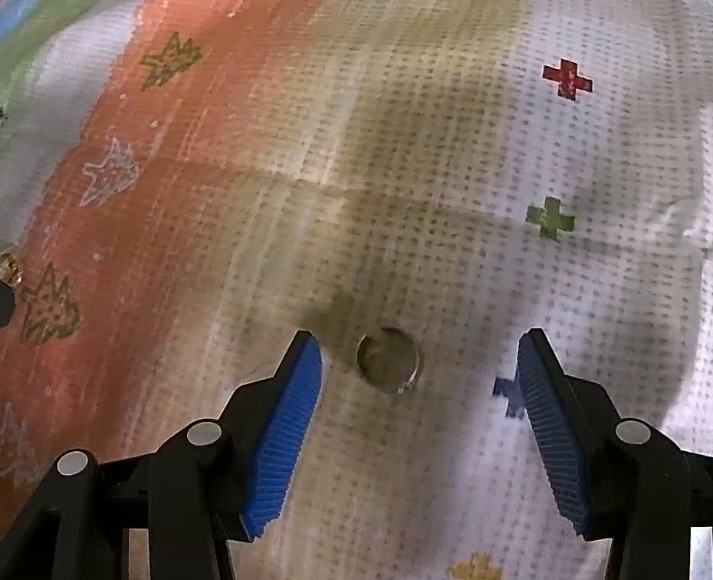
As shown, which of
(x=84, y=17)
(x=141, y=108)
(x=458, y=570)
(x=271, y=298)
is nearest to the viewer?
(x=458, y=570)

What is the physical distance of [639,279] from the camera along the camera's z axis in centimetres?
13.0

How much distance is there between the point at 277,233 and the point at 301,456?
0.075 metres

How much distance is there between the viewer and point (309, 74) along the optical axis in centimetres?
18.1

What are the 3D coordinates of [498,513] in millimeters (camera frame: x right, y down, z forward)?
(39, 67, 123)

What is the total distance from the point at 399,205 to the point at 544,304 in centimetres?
5.8

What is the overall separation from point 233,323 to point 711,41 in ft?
0.752

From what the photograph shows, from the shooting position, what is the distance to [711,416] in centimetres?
11.3

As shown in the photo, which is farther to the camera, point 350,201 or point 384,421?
point 350,201

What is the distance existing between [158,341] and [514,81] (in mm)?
164

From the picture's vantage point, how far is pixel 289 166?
0.171 m

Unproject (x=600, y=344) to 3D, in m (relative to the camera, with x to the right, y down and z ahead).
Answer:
(0.072, 0.018, 0.128)

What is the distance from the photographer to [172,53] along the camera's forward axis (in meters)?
0.209

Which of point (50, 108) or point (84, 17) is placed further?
point (84, 17)

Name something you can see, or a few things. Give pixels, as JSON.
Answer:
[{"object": "blue cross motif", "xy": [510, 396]}]

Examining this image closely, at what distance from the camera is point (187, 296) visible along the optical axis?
0.542 ft

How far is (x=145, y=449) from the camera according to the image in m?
0.152

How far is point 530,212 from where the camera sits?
144 millimetres
